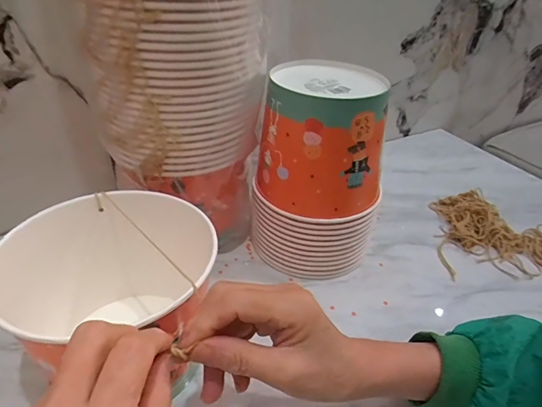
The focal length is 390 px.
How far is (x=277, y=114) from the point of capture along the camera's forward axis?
405mm

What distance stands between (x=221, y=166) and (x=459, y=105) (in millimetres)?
722

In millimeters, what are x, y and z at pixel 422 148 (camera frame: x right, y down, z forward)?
(308, -112, 782)

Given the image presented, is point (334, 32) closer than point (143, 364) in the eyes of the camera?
No

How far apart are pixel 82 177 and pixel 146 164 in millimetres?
177

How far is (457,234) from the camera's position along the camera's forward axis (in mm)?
546

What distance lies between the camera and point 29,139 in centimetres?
48.2

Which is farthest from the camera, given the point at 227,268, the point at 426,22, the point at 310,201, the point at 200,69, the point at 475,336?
the point at 426,22

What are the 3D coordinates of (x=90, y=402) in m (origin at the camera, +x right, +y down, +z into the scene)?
(-0.083, 0.092, 0.186)

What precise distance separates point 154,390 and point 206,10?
282mm

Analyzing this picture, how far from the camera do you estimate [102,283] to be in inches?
16.28

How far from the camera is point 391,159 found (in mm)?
735

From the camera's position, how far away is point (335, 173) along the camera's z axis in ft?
1.335

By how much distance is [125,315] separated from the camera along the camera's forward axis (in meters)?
0.415

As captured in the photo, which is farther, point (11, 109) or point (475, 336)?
point (11, 109)

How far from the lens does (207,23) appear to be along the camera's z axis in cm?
33.2

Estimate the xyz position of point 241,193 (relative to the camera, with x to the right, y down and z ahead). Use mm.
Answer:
(-35, -12, 477)

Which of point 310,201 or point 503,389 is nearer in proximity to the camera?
point 503,389

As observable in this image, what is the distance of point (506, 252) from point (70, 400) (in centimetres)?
54.0

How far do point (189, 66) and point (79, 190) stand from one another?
0.914 ft

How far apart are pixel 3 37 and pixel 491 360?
0.547 meters

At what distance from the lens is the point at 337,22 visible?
0.814 meters

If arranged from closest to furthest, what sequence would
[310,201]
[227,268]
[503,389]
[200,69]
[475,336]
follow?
[503,389], [475,336], [200,69], [310,201], [227,268]
